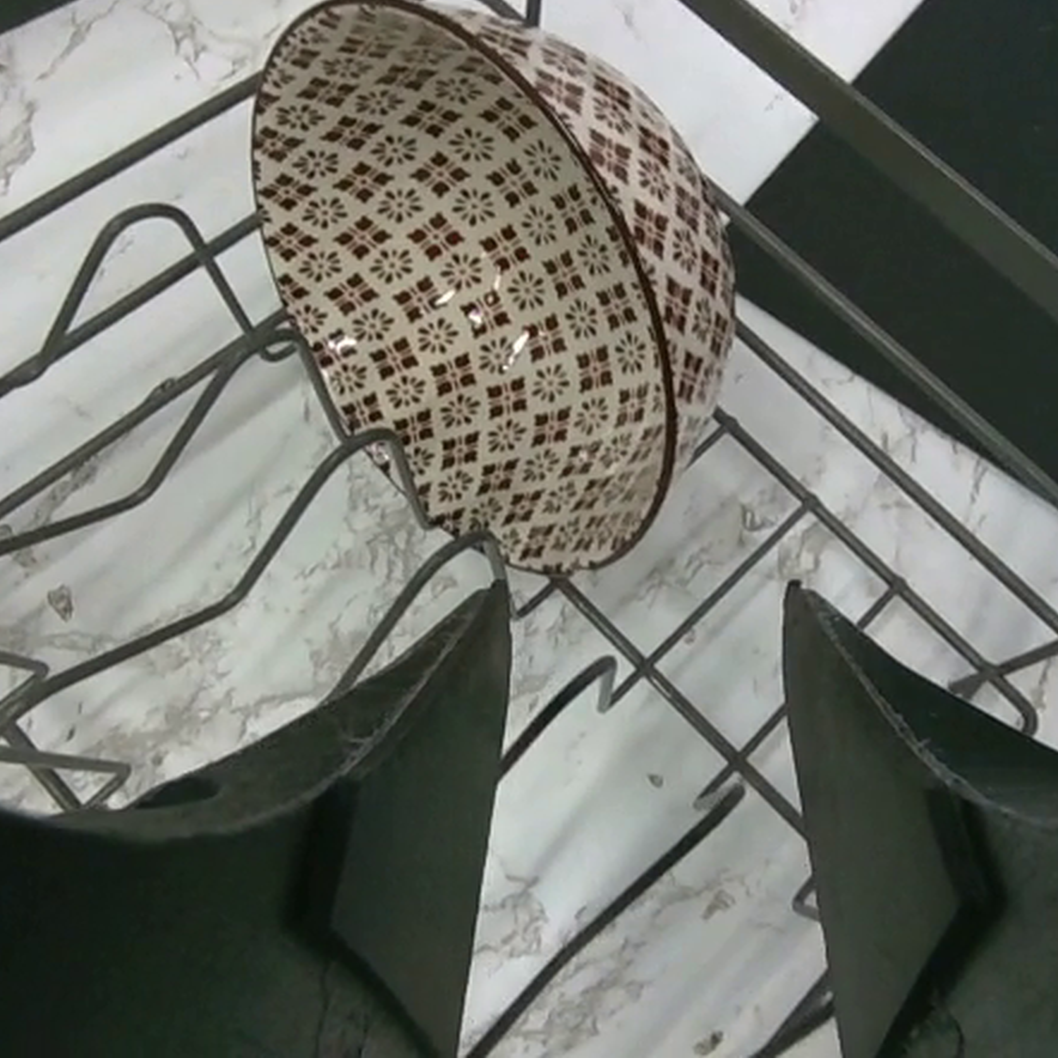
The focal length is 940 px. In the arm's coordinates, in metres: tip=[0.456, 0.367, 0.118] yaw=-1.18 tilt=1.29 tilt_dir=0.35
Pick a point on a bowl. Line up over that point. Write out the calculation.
Bowl: at (489, 226)
Spot straight below the gripper: (600, 724)
Gap right in the picture ≈ -0.033 m
Gap up in the picture ≈ 0.109 m
Picture right, in the arm's axes = (cos(yaw), sin(yaw)) = (cos(-1.18), sin(-1.18)) = (0.381, -0.925)
Picture up, in the arm's axes = (-sin(yaw), cos(yaw)) = (0.925, 0.381)
Move = gap right · picture right + gap up · picture up = -0.033 · (0.381, -0.925) + 0.109 · (0.925, 0.381) = (0.088, 0.072) m
Target = tip + move = (0.456, 0.367) + (0.088, 0.072) = (0.544, 0.439) m
Distance to move = √(0.088² + 0.072²) = 0.114 m
Lined up before the move (within 0.02 m)? 0.114 ≥ 0.02, so no
